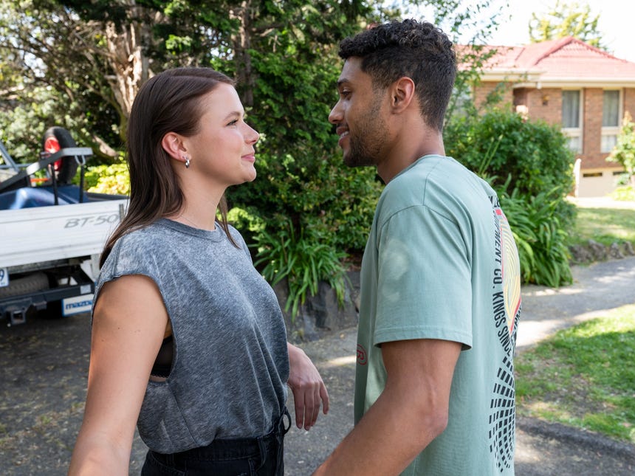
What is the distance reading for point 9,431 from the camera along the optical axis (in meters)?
4.53

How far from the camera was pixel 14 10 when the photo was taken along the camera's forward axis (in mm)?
13678

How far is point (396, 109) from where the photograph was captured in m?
1.69

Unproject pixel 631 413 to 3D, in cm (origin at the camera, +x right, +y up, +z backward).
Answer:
(224, -125, -449)

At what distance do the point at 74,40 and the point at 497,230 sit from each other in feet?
47.4

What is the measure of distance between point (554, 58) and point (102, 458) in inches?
970

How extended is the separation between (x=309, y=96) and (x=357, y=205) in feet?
4.62

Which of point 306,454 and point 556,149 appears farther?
point 556,149

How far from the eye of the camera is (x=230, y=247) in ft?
6.50

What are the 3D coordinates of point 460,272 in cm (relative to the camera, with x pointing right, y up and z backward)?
(30, -7, -133)

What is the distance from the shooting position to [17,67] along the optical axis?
49.3 ft

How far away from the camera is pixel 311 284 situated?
21.8 feet

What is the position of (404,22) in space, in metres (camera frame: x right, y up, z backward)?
(0.24, 0.59, -1.74)

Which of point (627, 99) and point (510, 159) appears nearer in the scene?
point (510, 159)

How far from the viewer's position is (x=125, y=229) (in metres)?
1.71

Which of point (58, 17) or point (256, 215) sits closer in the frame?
point (256, 215)

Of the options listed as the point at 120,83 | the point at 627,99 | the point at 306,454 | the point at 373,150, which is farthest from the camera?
the point at 627,99

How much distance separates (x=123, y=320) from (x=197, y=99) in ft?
2.29

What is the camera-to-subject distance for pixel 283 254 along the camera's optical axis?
6.88m

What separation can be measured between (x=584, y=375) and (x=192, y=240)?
4.50 metres

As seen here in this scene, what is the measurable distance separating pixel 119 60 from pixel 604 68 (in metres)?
17.5

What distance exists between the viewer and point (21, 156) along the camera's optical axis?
14.8 metres

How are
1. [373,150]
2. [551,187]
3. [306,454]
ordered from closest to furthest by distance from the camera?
[373,150]
[306,454]
[551,187]
